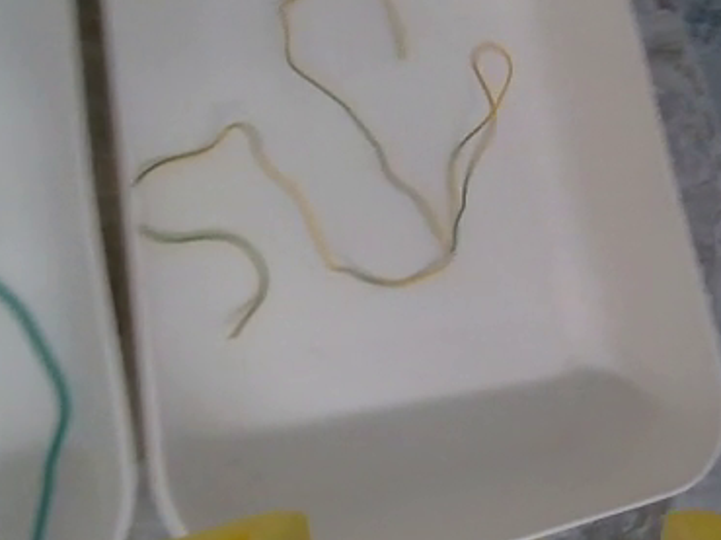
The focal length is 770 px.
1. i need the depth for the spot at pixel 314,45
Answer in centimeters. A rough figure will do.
~39 centimeters
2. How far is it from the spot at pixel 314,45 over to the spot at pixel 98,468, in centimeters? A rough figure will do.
~23 centimeters
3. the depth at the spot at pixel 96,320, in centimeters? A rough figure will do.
~25 centimeters
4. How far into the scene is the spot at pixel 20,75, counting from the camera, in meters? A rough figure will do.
~0.32 meters
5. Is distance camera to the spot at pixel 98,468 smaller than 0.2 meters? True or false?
false
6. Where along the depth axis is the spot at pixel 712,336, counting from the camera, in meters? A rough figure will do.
~0.34 meters
